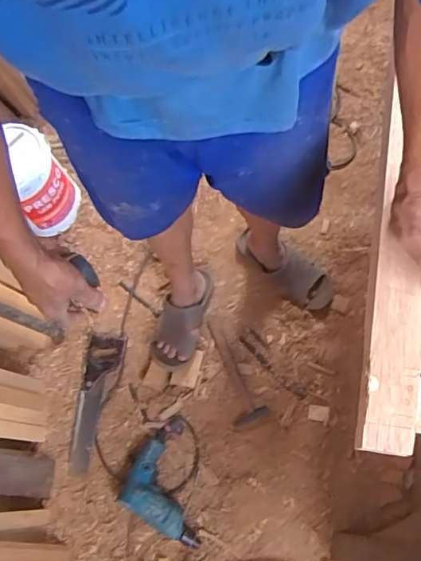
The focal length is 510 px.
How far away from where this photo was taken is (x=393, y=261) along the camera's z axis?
0.622 m

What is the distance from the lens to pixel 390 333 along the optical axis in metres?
0.596

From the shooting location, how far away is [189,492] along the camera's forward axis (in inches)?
44.18

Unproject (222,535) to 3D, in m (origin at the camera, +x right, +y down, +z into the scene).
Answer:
(0.026, 0.578, 1.074)

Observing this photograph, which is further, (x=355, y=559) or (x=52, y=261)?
(x=355, y=559)

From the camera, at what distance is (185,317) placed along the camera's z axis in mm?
1219

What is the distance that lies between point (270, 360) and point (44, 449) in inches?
22.53

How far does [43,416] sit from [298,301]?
2.211 feet

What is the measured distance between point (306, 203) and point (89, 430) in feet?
2.328

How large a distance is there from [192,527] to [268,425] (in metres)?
0.295

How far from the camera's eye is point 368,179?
1.404 metres

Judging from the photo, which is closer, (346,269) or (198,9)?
(198,9)

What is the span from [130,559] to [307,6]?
1072mm

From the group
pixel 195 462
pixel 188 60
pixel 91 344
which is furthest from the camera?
pixel 91 344

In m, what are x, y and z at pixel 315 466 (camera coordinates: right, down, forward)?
(0.248, 0.438, 1.132)

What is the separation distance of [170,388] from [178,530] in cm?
32.8

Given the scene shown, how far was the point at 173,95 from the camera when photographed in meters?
0.572

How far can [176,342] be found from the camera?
119.6 centimetres

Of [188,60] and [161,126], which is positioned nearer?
[188,60]

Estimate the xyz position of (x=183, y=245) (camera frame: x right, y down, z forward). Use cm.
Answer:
(-5.4, -6.4, 110.7)

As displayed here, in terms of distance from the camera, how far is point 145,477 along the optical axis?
3.606ft

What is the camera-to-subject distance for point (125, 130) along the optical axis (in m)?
0.613

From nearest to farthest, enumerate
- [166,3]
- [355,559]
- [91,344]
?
1. [166,3]
2. [355,559]
3. [91,344]
